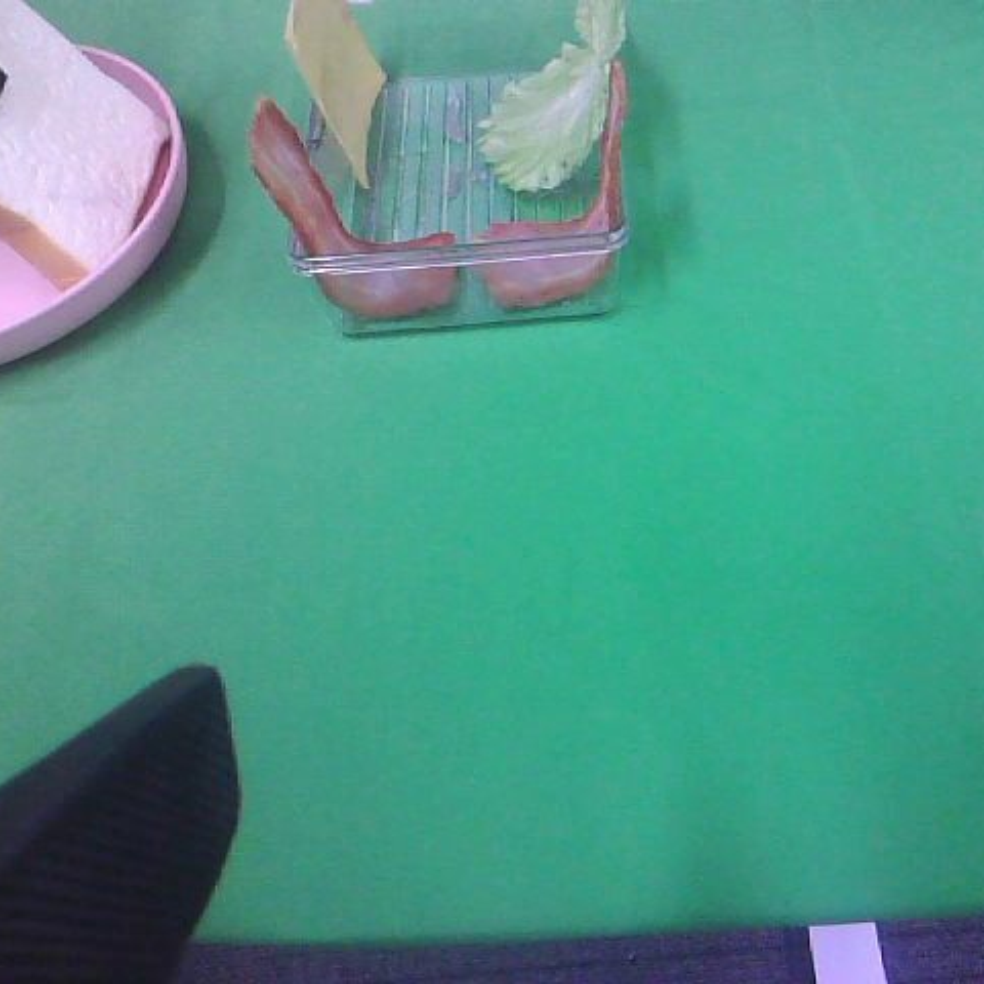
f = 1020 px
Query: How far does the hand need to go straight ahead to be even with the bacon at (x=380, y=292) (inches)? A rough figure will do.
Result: 12in
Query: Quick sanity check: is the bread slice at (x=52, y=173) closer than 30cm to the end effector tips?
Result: Nope
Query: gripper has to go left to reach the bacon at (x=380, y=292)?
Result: Yep
